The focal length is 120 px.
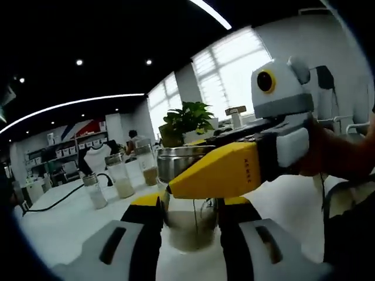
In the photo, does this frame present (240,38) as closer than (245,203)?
No

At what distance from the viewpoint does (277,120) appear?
0.360ft

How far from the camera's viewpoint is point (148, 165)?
0.338 m

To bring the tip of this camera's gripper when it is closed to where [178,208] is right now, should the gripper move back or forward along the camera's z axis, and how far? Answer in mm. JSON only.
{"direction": "back", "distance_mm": 45}

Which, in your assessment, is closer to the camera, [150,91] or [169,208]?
[169,208]

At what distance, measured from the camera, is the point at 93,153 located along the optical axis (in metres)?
0.881

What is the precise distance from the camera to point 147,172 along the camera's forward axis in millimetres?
337

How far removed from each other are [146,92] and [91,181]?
4.452 meters

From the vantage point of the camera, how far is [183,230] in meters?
0.081

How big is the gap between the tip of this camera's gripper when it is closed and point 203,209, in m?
0.046

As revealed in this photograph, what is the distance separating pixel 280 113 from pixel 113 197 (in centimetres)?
41.3

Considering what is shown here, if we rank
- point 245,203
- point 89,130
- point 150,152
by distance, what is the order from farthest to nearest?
point 89,130 > point 150,152 > point 245,203

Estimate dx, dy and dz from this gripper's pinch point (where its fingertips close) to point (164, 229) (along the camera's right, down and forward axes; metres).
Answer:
(-0.038, 0.080, 0.018)

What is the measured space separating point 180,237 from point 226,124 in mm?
1807

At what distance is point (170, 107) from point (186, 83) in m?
0.934

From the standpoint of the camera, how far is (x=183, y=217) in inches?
3.17

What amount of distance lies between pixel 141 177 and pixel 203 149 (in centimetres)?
45.8

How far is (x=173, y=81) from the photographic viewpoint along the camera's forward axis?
3.134 meters

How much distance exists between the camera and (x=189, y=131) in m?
0.908

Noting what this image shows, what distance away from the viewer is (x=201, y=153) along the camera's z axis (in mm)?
70

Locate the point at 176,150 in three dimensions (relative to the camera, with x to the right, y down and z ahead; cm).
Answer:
(-0.9, 0.7, 7.4)

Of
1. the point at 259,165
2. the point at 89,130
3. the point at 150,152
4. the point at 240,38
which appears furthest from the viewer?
the point at 89,130

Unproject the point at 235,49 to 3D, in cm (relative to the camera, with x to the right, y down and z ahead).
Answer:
(87.4, -180.0, 186.0)

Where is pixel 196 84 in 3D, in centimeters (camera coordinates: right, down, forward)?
(10.5, -127.1, 264.8)

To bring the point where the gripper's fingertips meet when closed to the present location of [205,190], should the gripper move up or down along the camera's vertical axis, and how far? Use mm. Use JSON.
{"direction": "up", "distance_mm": 27}

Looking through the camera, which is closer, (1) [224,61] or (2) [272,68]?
(2) [272,68]

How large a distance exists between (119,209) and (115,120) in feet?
17.339
